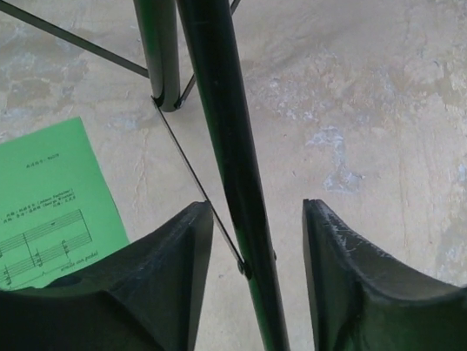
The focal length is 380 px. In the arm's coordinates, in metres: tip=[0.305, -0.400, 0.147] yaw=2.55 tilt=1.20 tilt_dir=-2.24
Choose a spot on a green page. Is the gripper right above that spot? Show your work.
Green page: pixel (12, 220)
Going straight down, the gripper lands at: (258, 208)
Error right in the picture ~ -0.142 m
Error up in the picture ~ 0.011 m, ignoring height (the point only appears below the landing spot because of the viewpoint)
Picture right, in the arm's axes = (cos(yaw), sin(yaw)) = (cos(2.55), sin(2.55)) = (-0.830, 0.558)
Picture up, in the arm's axes = (-sin(yaw), cos(yaw)) = (-0.558, -0.830)
Move = error right * picture right + error up * picture up = -0.142 * (-0.830, 0.558) + 0.011 * (-0.558, -0.830) = (0.112, -0.088) m
New position = tip + move = (0.305, -0.400) + (0.112, -0.088) = (0.417, -0.488) m
Distance to move = sqrt(0.112**2 + (-0.088)**2) = 0.142 m
Lined up (within 0.02 m)? 0.142 >= 0.02, so no
